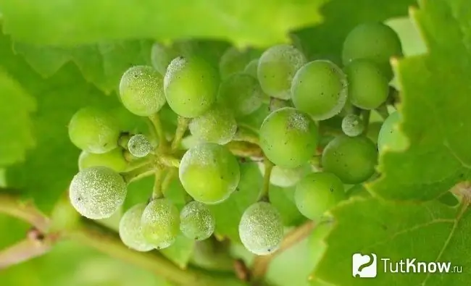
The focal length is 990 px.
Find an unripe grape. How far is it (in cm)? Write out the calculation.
Position in the image: (190, 86)
Opposite edges: (188, 58), (193, 117)
Size in the image = √((193 - 188)² + (117 - 58)²) = 59 px
True size ≈ 1.0 cm
Distance from the camera = focal length × true size / size in the image = 990 × 1.0 / 59 = 16.8 cm
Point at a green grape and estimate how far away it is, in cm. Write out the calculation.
Position in the image: (372, 45)
Opposite edges: (345, 40), (401, 51)
Size in the image = √((401 - 345)² + (51 - 40)²) = 57 px
True size ≈ 1.0 cm
Distance from the camera = focal length × true size / size in the image = 990 × 1.0 / 57 = 17.4 cm
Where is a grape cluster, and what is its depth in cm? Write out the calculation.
Position in the image: (219, 124)
Opposite edges: (72, 182), (393, 95)
Size in the image = √((393 - 72)² + (182 - 95)²) = 333 px
True size ≈ 5.8 cm
Distance from the camera = focal length × true size / size in the image = 990 × 5.8 / 333 = 17.2 cm
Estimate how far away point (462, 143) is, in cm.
16.5
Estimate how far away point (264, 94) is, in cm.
18.4
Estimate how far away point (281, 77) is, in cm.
17.9
